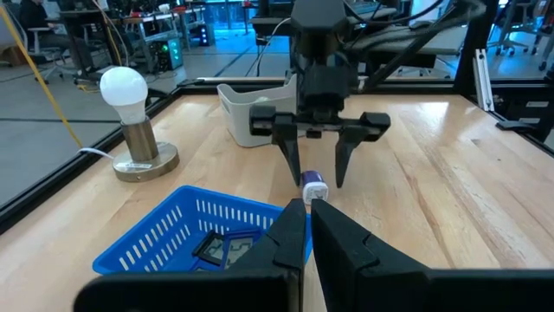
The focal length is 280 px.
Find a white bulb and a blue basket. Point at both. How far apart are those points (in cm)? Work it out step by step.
White bulb: pixel (124, 87), depth ≈ 39.9 cm
Blue basket: pixel (154, 247), depth ≈ 27.8 cm
Offset across the image ≈ 21.5 cm
Depth offset = 39.9 − 27.8 = 12.1 cm
Straight-line distance = √(offset across the image² + depth offset²) = √(21.5² + 12.1²) = 24.7 cm
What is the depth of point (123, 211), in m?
0.383
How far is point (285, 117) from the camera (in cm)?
36.1
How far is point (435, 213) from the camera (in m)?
0.357
